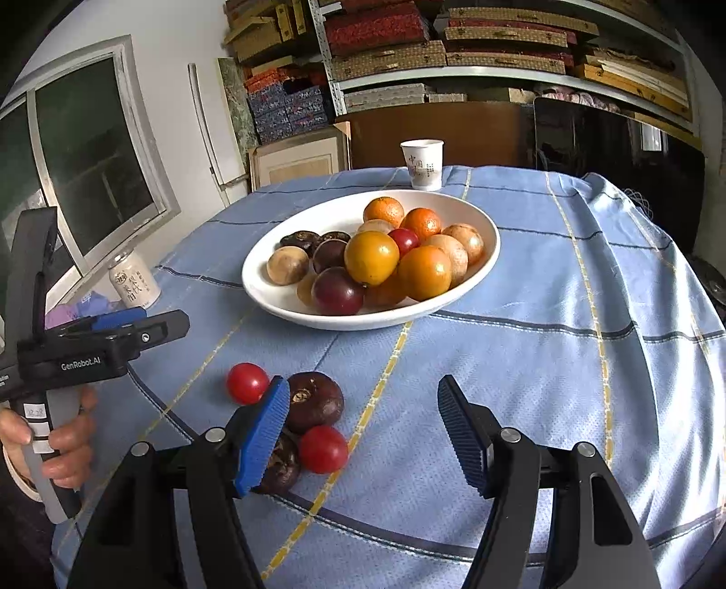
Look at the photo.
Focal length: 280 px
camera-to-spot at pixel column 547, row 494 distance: 10.0 centimeters.
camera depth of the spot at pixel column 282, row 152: 130.8 centimeters.
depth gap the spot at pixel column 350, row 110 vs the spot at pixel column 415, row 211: 89.4 centimeters.
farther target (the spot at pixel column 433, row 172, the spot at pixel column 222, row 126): The spot at pixel column 222, row 126.
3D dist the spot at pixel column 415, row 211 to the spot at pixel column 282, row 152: 139.4 centimeters.
